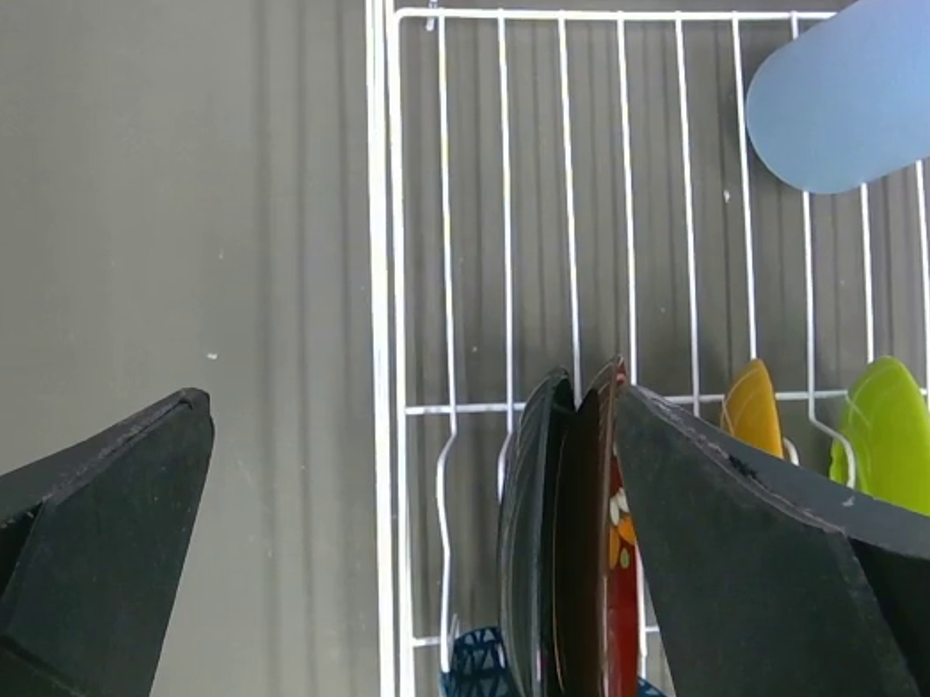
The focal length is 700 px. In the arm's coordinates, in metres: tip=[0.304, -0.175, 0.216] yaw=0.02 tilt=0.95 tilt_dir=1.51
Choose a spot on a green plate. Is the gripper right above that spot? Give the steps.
Green plate: at (888, 427)
Going straight down, the gripper lands at: (372, 382)
Error right in the picture ≈ 0.194 m
Error up in the picture ≈ -0.015 m
Picture right, in the arm's axes = (cos(yaw), sin(yaw)) = (cos(0.02), sin(0.02)) = (1.000, 0.020)
Picture up, in the arm's axes = (-sin(yaw), cos(yaw)) = (-0.020, 1.000)
Move = error right × picture right + error up × picture up = 0.194 × (1.000, 0.020) + (-0.015) × (-0.020, 1.000) = (0.194, -0.011) m
Target = tip + move = (0.304, -0.175) + (0.194, -0.011) = (0.498, -0.186) m
Length of the move = √(0.194² + (-0.011)²) = 0.194 m
Lined up (within 0.02 m)? 0.194 ≥ 0.02, so no
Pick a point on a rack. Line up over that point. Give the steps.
Rack: at (513, 258)
Going straight down, the gripper lands at: (372, 382)
Error right in the picture ≈ 0.070 m
Error up in the picture ≈ 0.063 m
Picture right, in the arm's axes = (cos(yaw), sin(yaw)) = (cos(0.02), sin(0.02)) = (1.000, 0.020)
Picture up, in the arm's axes = (-sin(yaw), cos(yaw)) = (-0.020, 1.000)
Move = error right × picture right + error up × picture up = 0.070 × (1.000, 0.020) + 0.063 × (-0.020, 1.000) = (0.069, 0.064) m
Target = tip + move = (0.304, -0.175) + (0.069, 0.064) = (0.373, -0.111) m
Length of the move = √(0.069² + 0.064²) = 0.094 m
Lined up to begin with (within 0.02 m)? 0.094 ≥ 0.02, so no
